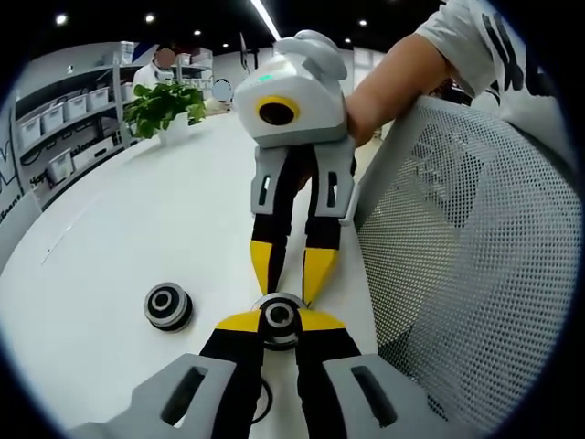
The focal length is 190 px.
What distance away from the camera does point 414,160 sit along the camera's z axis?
7.24 inches

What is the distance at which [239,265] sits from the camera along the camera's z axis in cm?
18.2

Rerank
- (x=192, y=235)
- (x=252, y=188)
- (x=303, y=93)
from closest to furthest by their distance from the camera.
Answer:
1. (x=303, y=93)
2. (x=252, y=188)
3. (x=192, y=235)

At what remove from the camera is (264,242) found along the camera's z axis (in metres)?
0.151

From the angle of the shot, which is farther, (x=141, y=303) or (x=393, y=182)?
(x=393, y=182)

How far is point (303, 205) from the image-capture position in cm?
26.6

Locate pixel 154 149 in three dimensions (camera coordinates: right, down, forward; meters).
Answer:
(-0.561, -0.307, 0.633)

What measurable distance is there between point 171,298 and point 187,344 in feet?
0.128

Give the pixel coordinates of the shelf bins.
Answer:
[54, 123]

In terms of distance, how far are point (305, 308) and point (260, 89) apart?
149mm

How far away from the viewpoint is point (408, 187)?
0.190 m

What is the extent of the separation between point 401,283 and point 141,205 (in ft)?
1.332

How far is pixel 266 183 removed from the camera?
0.166 meters

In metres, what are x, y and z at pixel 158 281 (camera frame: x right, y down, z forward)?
(-0.132, 0.060, 0.159)

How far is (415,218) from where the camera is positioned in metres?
0.170

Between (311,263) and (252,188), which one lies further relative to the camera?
(252,188)

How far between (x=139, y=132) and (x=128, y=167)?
0.177 m

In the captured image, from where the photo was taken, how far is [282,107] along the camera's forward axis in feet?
0.349
